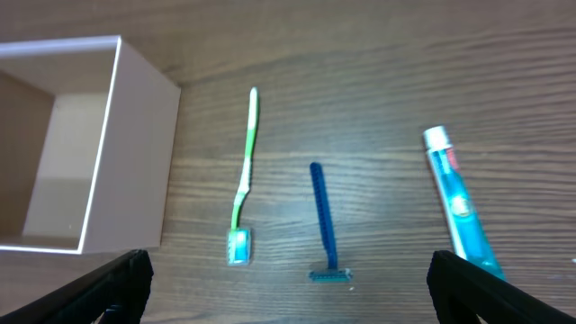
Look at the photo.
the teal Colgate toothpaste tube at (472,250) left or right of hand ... right
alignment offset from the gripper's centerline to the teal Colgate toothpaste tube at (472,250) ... right 16.1 cm, down 10.3 cm
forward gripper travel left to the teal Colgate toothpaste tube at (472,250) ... 12.5 cm
